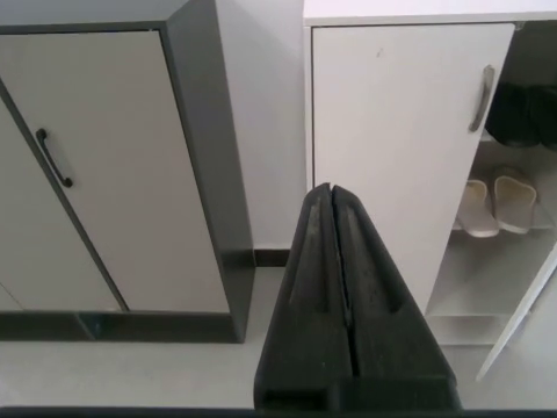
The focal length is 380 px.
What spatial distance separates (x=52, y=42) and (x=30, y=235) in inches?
18.13

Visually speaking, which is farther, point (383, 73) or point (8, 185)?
point (8, 185)

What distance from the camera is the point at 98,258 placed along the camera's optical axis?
34.90 inches

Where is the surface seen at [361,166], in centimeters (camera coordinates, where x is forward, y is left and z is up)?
(66.6, -14.4, 7.4)

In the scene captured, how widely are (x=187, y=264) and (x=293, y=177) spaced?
0.39m

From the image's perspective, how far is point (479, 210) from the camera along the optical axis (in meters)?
0.86

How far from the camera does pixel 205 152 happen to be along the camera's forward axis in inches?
29.04

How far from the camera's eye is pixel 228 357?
1.08 meters

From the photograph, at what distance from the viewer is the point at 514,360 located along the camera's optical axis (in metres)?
1.01

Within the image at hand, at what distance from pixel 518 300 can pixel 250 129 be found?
816mm

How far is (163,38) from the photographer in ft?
1.80

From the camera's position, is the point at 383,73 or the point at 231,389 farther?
the point at 231,389

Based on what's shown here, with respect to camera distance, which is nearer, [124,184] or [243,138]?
[124,184]

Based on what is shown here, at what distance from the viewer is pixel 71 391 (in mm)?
1051

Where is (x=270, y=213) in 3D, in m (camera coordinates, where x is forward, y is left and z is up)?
(1.177, 0.024, -0.013)

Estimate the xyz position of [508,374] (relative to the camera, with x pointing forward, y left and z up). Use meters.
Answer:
(0.988, -0.618, -0.445)

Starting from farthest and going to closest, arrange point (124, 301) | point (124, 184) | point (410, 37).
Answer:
point (124, 301) > point (124, 184) > point (410, 37)

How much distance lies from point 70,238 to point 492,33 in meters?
0.87

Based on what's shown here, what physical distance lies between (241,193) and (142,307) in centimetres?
39.5

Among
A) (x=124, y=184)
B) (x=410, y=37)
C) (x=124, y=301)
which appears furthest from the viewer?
(x=124, y=301)

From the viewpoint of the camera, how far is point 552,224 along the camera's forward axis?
809 mm

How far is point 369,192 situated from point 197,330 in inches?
26.43

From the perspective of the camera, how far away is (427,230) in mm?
758
